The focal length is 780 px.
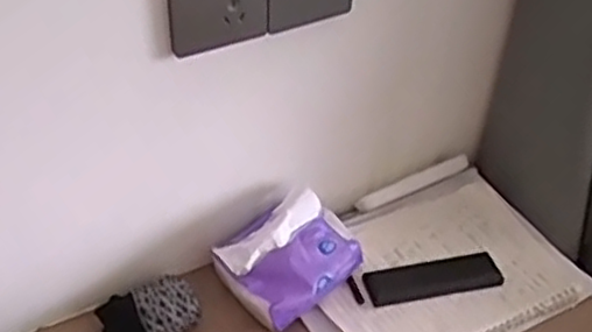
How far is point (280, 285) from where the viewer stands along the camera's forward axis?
74.5cm

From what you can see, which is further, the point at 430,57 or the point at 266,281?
the point at 430,57

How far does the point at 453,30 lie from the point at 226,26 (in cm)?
32.4

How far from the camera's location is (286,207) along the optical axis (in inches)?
30.08

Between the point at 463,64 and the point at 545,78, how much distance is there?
8.8cm

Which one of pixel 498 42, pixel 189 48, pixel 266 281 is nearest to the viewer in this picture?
pixel 189 48

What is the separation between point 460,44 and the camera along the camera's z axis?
34.24 inches

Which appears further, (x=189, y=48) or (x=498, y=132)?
(x=498, y=132)

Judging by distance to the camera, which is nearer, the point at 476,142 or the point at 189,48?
the point at 189,48

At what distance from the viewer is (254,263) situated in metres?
0.747

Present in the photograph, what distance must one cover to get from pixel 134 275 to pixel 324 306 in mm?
198

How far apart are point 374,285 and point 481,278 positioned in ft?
0.352

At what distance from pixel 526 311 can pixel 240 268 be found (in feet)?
0.931

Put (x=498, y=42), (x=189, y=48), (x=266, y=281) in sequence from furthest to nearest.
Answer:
(x=498, y=42) → (x=266, y=281) → (x=189, y=48)

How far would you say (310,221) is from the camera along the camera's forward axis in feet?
2.523

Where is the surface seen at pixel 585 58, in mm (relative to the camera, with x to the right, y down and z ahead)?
(283, -105, 790)

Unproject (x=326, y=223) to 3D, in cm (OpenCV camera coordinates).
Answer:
(3.0, 5.7, 77.3)

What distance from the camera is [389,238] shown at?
32.72 inches

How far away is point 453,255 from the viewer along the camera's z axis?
2.684 feet

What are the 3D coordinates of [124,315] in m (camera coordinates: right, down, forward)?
(-0.165, 0.143, 0.732)

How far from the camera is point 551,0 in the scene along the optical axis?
77.8cm

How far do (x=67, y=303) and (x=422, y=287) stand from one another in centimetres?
35.9

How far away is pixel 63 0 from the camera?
0.825 m
